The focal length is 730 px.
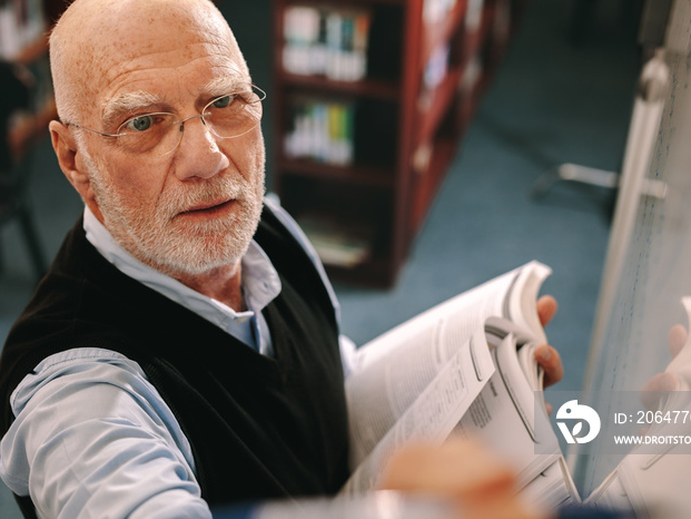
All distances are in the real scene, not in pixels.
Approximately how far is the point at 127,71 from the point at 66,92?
116 millimetres

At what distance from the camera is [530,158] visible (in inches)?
164

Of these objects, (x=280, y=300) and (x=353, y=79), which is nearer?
(x=280, y=300)

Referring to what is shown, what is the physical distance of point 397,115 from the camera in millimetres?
2885

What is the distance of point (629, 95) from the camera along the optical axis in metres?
4.82

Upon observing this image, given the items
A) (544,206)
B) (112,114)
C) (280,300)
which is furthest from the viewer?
(544,206)

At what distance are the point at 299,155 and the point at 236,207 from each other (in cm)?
208

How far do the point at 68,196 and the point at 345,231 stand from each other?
1.50 m

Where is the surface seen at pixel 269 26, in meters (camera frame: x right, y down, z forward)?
(-0.58, -1.80, 5.62)

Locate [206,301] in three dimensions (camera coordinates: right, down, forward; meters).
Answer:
(-0.20, 0.06, 1.03)

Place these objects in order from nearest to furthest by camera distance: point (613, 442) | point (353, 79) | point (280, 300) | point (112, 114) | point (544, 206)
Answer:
point (613, 442)
point (112, 114)
point (280, 300)
point (353, 79)
point (544, 206)

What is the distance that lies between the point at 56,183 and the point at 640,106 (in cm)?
325

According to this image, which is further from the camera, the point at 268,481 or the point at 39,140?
the point at 39,140

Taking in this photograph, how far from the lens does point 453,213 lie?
3680 millimetres

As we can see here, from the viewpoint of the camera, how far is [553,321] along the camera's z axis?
9.59 feet

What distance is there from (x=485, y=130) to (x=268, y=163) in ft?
5.14

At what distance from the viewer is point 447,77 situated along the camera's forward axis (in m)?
3.73

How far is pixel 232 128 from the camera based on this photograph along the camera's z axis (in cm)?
102

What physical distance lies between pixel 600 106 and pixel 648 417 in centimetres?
432

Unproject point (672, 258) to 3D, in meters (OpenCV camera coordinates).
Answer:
(0.40, 0.00, 0.87)

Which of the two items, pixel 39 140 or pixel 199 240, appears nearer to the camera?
pixel 199 240

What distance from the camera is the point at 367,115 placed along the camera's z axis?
301cm

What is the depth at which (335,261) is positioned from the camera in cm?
315
